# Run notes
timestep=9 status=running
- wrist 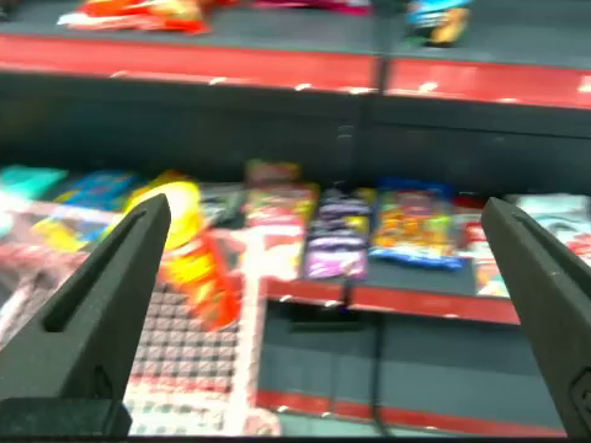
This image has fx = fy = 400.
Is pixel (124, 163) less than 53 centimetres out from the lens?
no
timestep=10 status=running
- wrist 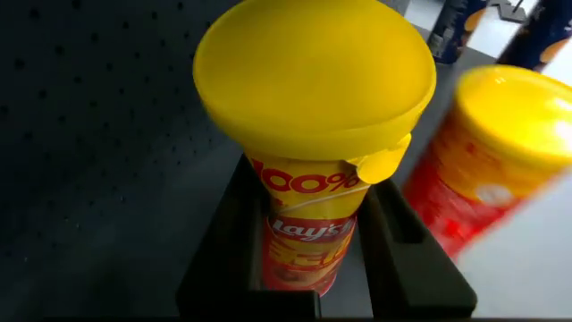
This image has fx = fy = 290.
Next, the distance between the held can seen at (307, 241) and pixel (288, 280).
approx. 3.7 centimetres
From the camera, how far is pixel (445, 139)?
approx. 16.8 centimetres
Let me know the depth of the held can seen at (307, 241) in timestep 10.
approx. 10.7 centimetres
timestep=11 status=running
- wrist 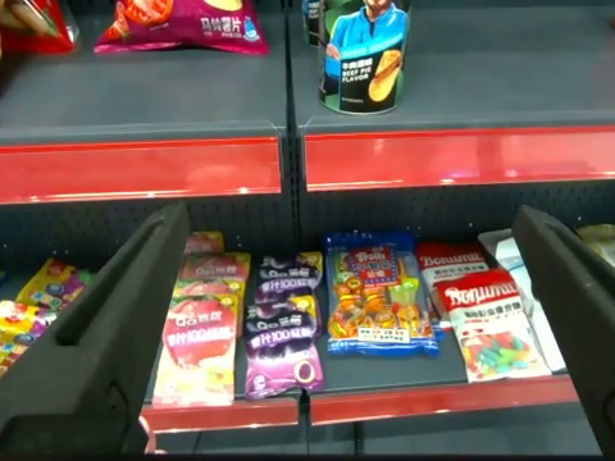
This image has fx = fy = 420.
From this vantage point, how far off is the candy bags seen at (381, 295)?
approx. 65.7 centimetres
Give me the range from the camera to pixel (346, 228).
approx. 76.2 centimetres
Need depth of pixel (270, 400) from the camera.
approx. 57.4 centimetres
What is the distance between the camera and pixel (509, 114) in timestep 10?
approx. 14.4 centimetres
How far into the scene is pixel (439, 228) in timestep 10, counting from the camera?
approx. 20.6 centimetres
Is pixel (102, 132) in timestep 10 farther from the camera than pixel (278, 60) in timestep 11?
no
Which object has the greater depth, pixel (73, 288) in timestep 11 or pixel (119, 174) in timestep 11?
pixel (73, 288) in timestep 11
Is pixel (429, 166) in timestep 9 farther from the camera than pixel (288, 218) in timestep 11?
yes
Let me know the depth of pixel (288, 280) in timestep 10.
approx. 13.4 centimetres
